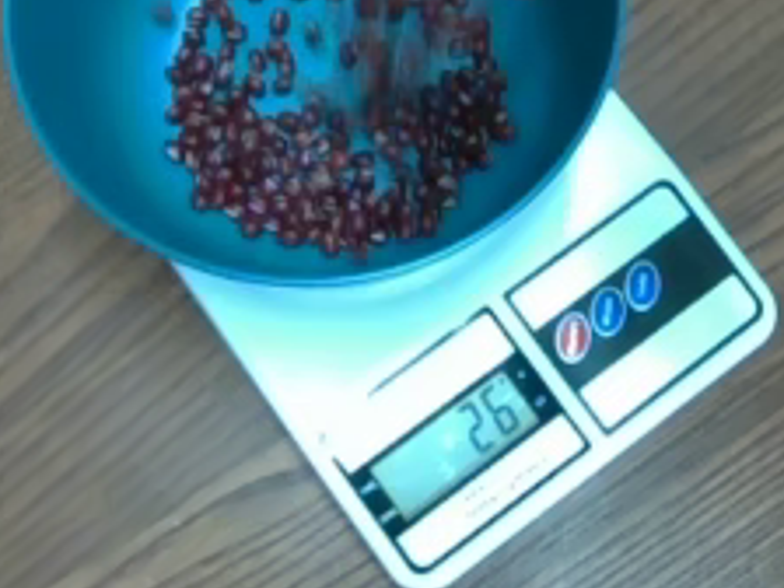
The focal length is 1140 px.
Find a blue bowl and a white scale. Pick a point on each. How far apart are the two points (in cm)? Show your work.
Blue bowl: pixel (89, 8), depth ≈ 33.7 cm
White scale: pixel (680, 253), depth ≈ 37.2 cm
Offset across the image ≈ 19.6 cm
Depth offset = 37.2 − 33.7 = 3.5 cm
Straight-line distance = √(offset across the image² + depth offset²) = √(19.6² + 3.5²) = 19.9 cm
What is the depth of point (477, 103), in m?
0.358
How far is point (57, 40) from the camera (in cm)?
32.0
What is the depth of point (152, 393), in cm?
37.7
